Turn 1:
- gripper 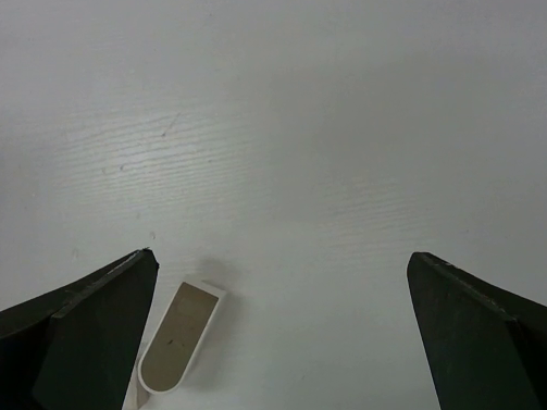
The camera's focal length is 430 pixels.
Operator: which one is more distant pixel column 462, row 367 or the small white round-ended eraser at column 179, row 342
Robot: the small white round-ended eraser at column 179, row 342
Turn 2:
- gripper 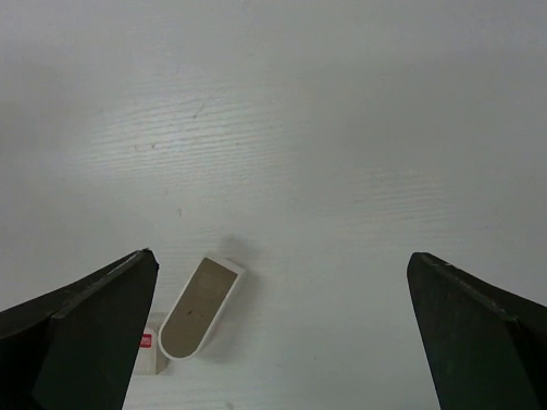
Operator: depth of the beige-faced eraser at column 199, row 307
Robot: 250 millimetres
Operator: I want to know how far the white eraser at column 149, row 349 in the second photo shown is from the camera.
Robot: 270 millimetres
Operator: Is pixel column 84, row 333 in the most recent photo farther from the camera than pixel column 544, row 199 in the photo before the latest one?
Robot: no
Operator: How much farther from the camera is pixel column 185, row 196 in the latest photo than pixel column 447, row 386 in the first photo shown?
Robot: 179 millimetres
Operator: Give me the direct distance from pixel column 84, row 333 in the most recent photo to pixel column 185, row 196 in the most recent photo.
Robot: 198 millimetres
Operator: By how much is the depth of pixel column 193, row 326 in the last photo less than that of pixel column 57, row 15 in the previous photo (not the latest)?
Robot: 54 millimetres
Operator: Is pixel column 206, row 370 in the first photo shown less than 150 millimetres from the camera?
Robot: no
